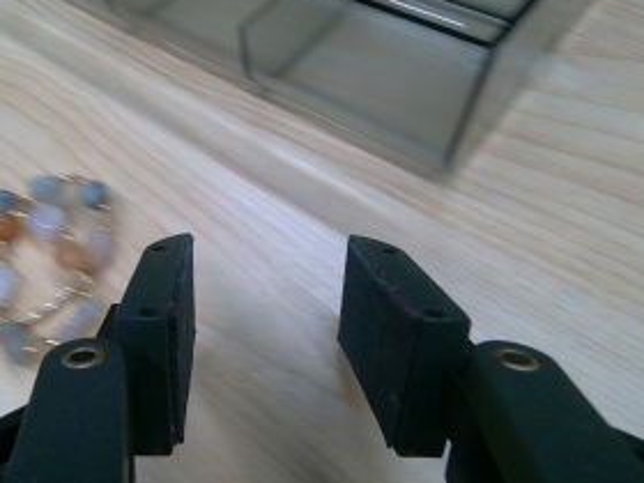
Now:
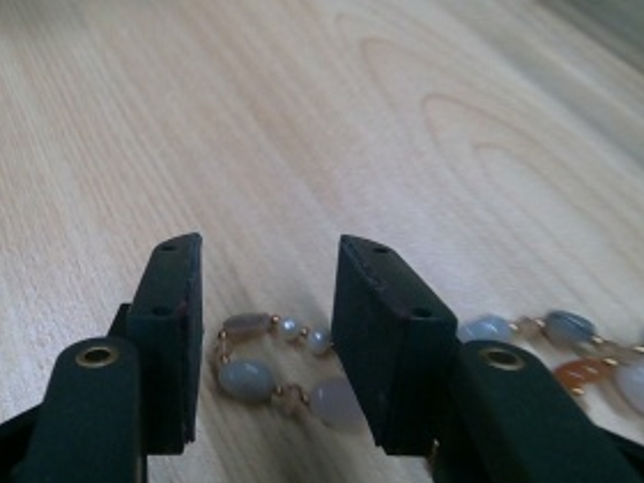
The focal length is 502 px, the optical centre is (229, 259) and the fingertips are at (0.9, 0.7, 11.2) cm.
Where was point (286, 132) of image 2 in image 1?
out of view
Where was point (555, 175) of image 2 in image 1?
[24, 104]
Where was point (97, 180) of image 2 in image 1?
out of view
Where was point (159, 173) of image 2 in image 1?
out of view
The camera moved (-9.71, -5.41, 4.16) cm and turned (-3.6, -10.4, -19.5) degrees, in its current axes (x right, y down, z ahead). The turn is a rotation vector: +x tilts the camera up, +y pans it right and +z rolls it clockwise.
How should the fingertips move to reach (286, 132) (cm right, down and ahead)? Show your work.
Same point in image 1: out of view, so can't triangulate
Depth by eye ≈ 14.1 cm
Right of the camera = (x - centre x) × depth / focal length = (286 - 229) × 14.1 / 502 = 1.6 cm
Down from the camera = (y - centre y) × depth / focal length = (132 - 259) × 14.1 / 502 = -3.6 cm
From the fingertips = (right, down, depth) - fingertips = (1.6, -3.6, 14.1) - (0.9, 0.7, 11.2) = (0.7, -4.3, 2.9) cm
Would closing now pinch that exact spot? no
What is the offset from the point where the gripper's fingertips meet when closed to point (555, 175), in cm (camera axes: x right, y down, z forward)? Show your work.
Same point in image 1: (24, 104)
Lens distortion: small
Corrected for the turn = (24, 104) rotated by (3.6, 10.4, 19.5) degrees = (185, 33)
Parallax in x = 185 - 555 = -370 px
Pixels from centre = 185 - 229 = -44 px
Depth = (focal length × move right - pixels from centre × move ahead) / parallax = (502 × (-9.71) - (-44) × 4.16) / (-370) = (-4874.42 - (-183.04)) / (-370) = -4691.38 / (-370) = 12.7 cm
Right of the camera = (x - centre x) × depth / focal length = (555 - 229) × 12.7 / 502 = 8.2 cm
Down from the camera = (y - centre y) × depth / focal length = (175 - 259) × 12.7 / 502 = -2.1 cm
From the fingertips = (right, down, depth) - fingertips = (8.2, -2.1, 12.7) - (0.9, 0.7, 11.2) = (7.3, -2.8, 1.5) cm
Would closing now pinch that exact spot? no
